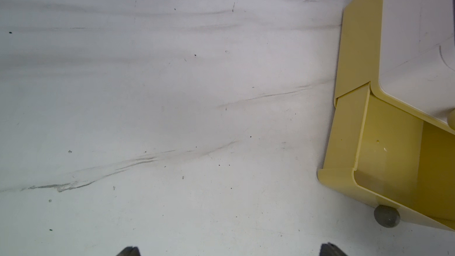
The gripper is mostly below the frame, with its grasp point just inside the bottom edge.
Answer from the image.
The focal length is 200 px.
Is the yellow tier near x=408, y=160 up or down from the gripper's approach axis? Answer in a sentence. In the end effector's frame, the vertical direction toward the yellow tier near x=408, y=160 is down.
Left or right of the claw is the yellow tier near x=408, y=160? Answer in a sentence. The side of the gripper that the yellow tier near x=408, y=160 is on is the right.
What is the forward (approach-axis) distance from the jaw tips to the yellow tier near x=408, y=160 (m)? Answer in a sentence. The axial distance from the jaws to the yellow tier near x=408, y=160 is 0.232m.
